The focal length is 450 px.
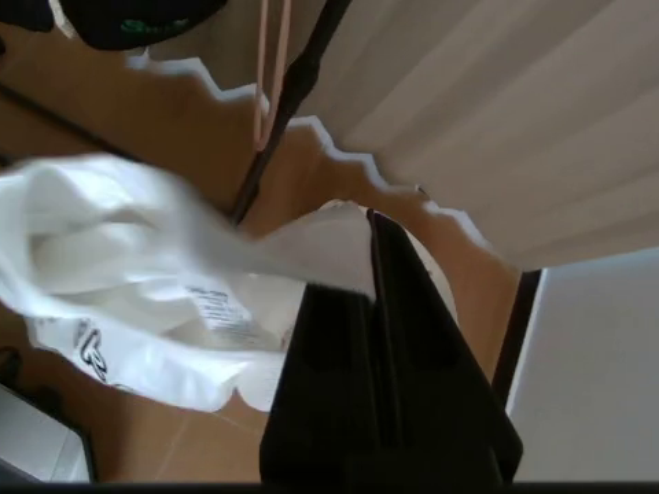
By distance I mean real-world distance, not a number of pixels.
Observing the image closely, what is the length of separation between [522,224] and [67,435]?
1279 mm

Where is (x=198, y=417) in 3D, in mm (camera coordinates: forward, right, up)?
(1127, -332, -435)

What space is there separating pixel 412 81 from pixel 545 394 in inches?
36.94

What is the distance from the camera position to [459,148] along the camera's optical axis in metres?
1.17

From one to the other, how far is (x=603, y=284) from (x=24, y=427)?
142.1cm

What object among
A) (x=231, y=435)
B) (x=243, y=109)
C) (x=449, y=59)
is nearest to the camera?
(x=449, y=59)

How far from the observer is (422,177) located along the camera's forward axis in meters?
1.38

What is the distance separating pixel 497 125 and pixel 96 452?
1207 mm

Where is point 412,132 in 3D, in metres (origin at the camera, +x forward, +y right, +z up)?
(1.209, 0.227, 0.311)

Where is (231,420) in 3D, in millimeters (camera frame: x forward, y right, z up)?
(1165, -257, -457)

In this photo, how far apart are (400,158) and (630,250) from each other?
2.262 ft

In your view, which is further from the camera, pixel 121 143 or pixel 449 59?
pixel 121 143

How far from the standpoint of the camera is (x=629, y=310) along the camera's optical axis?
1.14 m

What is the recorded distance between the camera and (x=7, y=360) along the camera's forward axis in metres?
0.83

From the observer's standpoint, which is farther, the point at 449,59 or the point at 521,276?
the point at 521,276

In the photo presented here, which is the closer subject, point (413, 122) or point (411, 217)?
point (413, 122)

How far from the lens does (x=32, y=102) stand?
118.4 centimetres

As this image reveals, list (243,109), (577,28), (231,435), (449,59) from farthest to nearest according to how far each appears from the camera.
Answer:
(243,109) > (231,435) > (449,59) > (577,28)

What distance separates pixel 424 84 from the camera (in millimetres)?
1026

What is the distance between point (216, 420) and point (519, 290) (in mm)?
1093

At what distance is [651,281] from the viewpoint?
111.5 cm

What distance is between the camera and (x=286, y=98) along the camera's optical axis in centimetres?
53.9

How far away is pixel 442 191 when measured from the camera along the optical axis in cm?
139.9
